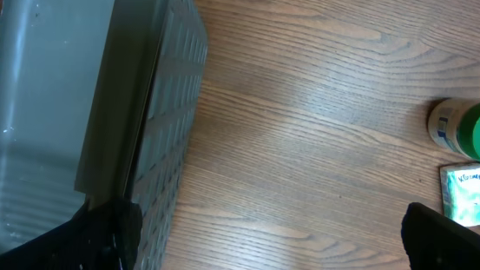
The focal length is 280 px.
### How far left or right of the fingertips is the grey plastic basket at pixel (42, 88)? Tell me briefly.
About 289 mm left, I think.

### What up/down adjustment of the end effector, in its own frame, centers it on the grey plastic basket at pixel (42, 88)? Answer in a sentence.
Move the gripper 54 mm down.

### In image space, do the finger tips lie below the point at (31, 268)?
No.

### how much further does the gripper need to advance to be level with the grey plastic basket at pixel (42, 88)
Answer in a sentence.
It's 263 mm.

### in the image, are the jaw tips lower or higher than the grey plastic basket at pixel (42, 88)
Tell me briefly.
In the image, the jaw tips appear lower than the grey plastic basket at pixel (42, 88).

